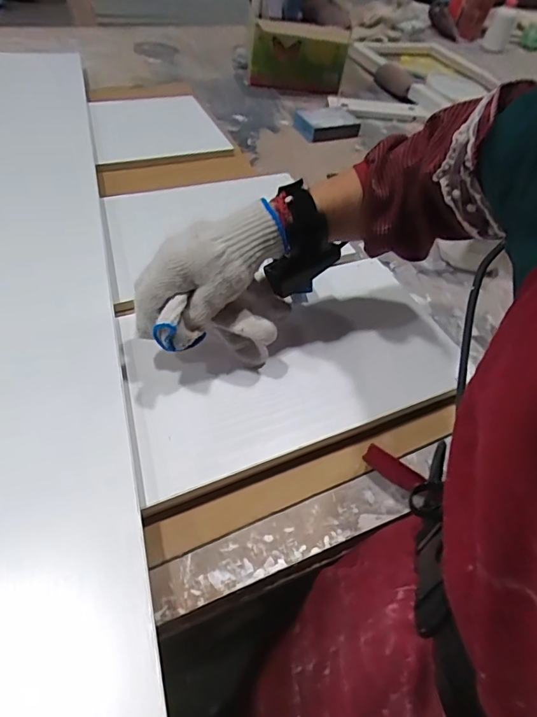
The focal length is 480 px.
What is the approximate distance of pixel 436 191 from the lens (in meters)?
0.36

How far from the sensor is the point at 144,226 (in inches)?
27.21

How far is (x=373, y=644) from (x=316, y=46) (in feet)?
3.28

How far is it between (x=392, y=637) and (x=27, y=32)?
124.4 centimetres

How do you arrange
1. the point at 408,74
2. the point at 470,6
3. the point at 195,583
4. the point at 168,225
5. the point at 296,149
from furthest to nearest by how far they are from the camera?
1. the point at 470,6
2. the point at 408,74
3. the point at 296,149
4. the point at 168,225
5. the point at 195,583

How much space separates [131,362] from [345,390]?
0.663ft

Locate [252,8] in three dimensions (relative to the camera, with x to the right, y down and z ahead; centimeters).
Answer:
(-3.0, -67.9, 92.6)

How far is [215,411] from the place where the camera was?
0.43 metres

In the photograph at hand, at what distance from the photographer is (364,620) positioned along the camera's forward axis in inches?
12.22

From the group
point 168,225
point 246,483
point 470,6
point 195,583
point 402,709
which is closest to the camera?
point 402,709

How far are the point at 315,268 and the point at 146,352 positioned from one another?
0.18 metres

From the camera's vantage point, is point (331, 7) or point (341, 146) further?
point (331, 7)

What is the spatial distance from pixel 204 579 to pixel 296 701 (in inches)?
4.95

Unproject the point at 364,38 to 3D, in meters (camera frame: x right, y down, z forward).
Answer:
(0.231, -0.771, 1.149)

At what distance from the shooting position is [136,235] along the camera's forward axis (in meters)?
0.70

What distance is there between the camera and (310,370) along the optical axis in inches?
17.80

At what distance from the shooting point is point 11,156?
97.5 cm

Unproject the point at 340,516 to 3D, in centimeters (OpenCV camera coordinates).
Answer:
(6.0, 13.1, 39.8)

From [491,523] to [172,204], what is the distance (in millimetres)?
609

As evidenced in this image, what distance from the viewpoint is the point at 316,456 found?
0.42m

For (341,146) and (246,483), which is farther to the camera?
(341,146)

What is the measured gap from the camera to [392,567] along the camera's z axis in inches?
13.13

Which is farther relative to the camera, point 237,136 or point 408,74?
point 408,74
